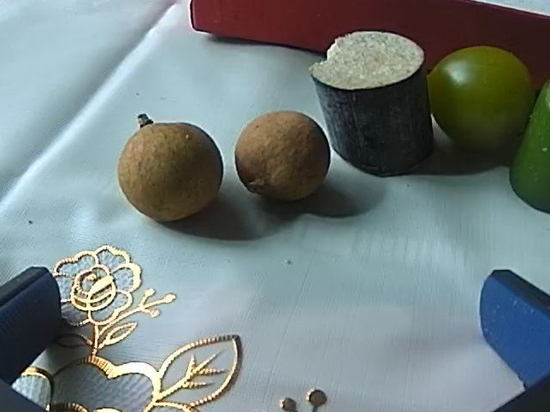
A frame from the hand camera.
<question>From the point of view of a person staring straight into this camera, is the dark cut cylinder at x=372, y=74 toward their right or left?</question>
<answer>left</answer>
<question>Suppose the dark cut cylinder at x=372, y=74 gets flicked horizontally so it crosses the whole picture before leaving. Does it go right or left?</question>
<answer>left</answer>
